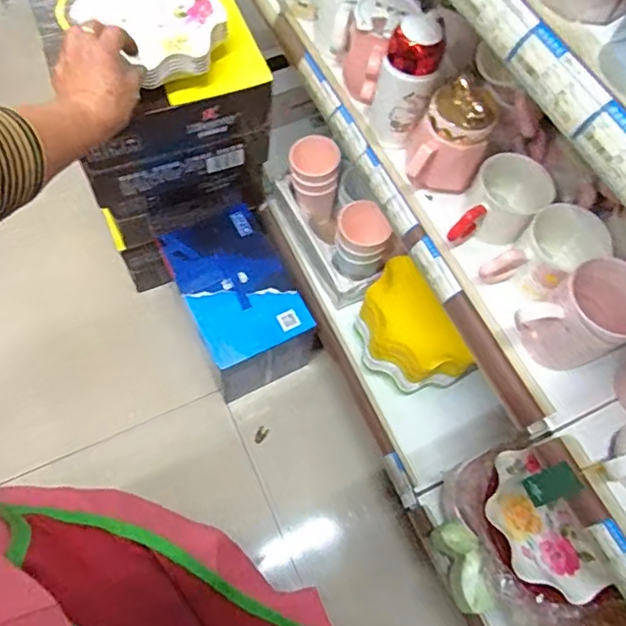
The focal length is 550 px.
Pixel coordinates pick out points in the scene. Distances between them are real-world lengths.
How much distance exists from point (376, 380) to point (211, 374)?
0.335 m

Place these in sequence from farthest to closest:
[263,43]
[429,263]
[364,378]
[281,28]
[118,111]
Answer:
[263,43]
[364,378]
[281,28]
[429,263]
[118,111]

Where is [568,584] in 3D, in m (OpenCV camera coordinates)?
(0.300, 0.317, 0.690)

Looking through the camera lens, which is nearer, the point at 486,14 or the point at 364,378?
the point at 486,14

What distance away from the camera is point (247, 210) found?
0.994 meters

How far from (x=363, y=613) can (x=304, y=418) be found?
1.100 ft

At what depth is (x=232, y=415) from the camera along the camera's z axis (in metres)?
1.030

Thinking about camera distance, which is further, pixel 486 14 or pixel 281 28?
pixel 281 28

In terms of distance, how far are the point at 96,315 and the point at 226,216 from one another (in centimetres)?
36.7

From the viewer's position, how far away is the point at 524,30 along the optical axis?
15.97 inches

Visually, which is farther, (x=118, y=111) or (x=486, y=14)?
(x=118, y=111)

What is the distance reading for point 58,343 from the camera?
42.95 inches

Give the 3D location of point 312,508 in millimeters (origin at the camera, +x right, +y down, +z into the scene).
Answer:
(-3, 346, 1010)

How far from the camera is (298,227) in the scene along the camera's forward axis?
0.975m

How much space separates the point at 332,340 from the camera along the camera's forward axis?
95.8cm

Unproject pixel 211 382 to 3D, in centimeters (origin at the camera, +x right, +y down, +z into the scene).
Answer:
(-19.6, 13.1, 105.7)

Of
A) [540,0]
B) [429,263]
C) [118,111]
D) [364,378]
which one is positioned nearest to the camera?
[540,0]

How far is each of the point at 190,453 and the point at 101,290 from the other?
398mm

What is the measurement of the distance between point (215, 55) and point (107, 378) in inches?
25.72

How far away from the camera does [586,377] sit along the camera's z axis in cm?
61.6

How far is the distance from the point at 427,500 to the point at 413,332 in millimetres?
263

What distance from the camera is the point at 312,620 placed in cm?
44.9

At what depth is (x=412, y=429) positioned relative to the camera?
89.2 cm
